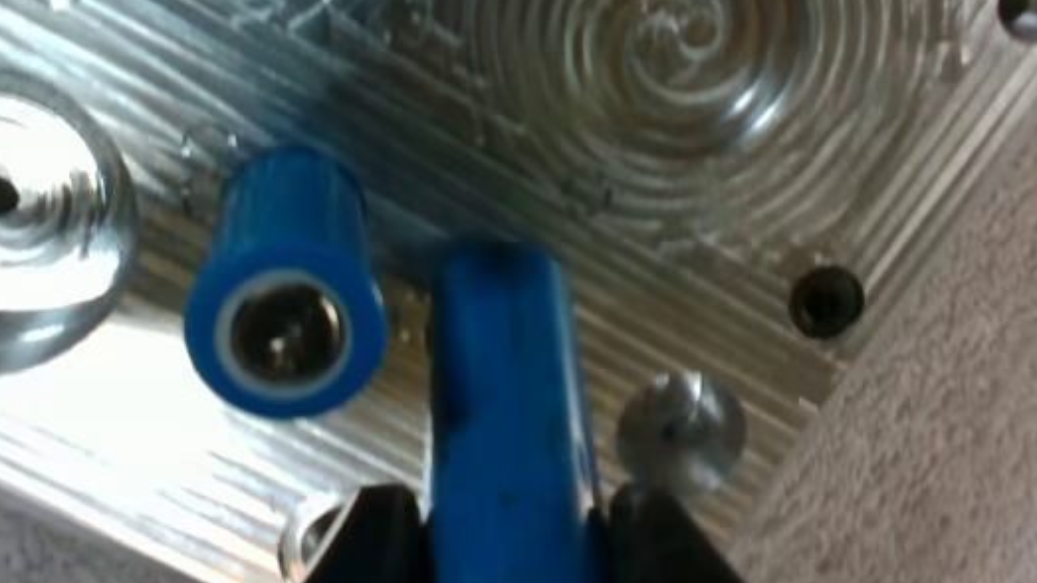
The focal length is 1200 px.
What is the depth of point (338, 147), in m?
0.150
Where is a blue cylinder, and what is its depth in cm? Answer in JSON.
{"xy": [516, 522], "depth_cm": 9.8}
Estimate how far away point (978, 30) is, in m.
0.158
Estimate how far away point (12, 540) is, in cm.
21.3
